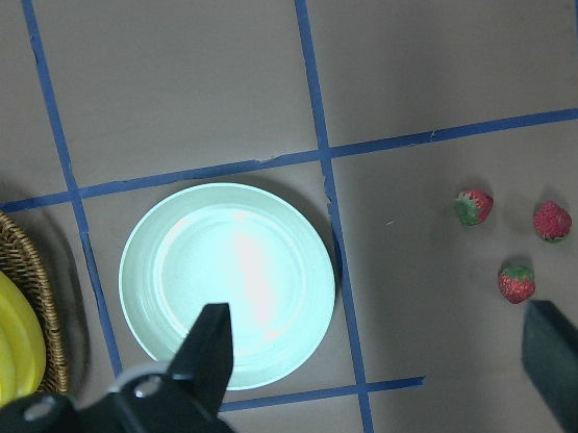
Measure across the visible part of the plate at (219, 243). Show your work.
Actual size ~ 19.7 cm
Edges: (127, 242), (328, 322)
Apparent size = sqrt((328 - 127)**2 + (322 - 242)**2) = 216 px
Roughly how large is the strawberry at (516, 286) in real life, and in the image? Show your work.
Actual size ~ 3.4 cm
Edges: (516, 265), (516, 303)
Apparent size = 303 - 265 = 38 px
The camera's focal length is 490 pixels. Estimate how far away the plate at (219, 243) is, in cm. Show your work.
Depth = focal length * actual size / apparent size = 490 * 19.7 / 216 = 44.7 cm
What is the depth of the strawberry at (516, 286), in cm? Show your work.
Depth = focal length * actual size / apparent size = 490 * 3.4 / 38 = 43.8 cm
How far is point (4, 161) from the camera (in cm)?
45.1
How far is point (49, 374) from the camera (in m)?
0.46
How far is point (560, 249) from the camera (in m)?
0.46
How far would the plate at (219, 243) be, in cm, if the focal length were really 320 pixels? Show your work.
Depth = focal length * actual size / apparent size = 320 * 19.7 / 216 = 29.2 cm
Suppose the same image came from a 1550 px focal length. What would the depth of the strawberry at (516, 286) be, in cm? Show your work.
Depth = focal length * actual size / apparent size = 1550 * 3.4 / 38 = 138.7 cm
